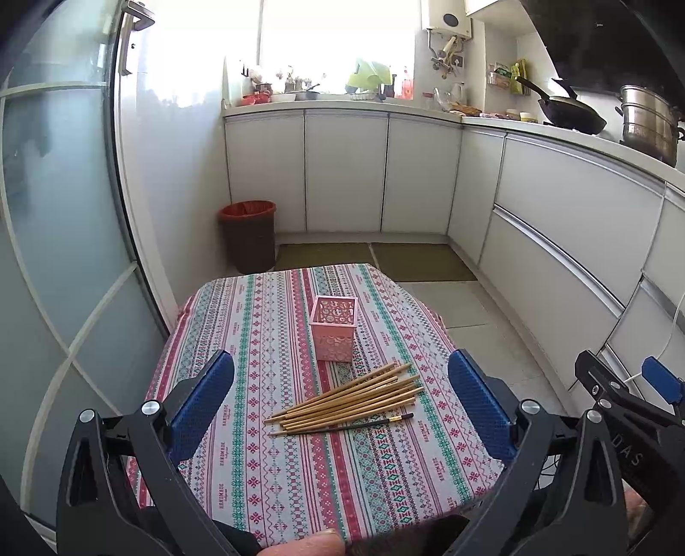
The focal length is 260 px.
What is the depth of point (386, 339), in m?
0.525
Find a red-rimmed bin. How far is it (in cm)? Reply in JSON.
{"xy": [248, 220], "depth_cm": 103.9}
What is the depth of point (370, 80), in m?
1.188
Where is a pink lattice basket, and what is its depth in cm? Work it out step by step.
Location: (334, 315)
Edges: (330, 360), (334, 296)
Size in pixels = sqrt((334 - 330)**2 + (360 - 296)**2) = 64 px
Actual size ~ 11.8 cm
Distance from the camera = focal length * actual size / size in pixels = 260 * 11.8 / 64 = 47.9 cm
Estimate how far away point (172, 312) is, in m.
0.542
